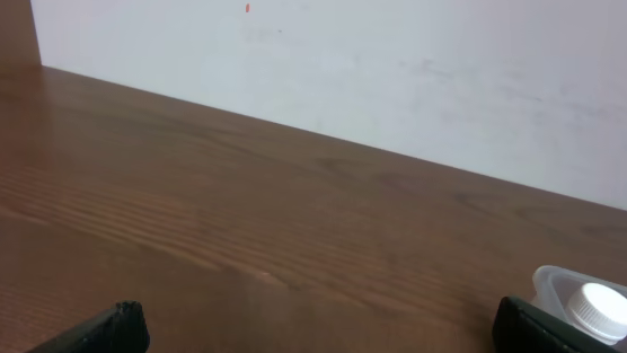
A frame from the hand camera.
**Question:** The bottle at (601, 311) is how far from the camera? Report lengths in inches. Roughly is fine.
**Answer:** ~8 in

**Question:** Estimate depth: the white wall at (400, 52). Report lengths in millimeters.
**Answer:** ~562 mm

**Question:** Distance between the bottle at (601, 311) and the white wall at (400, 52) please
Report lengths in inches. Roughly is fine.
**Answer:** ~18 in

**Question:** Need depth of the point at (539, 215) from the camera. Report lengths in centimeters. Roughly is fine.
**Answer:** ~54 cm

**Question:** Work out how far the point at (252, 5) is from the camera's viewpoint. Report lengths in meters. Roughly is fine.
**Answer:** ~0.57 m

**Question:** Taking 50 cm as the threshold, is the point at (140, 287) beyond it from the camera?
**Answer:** nope

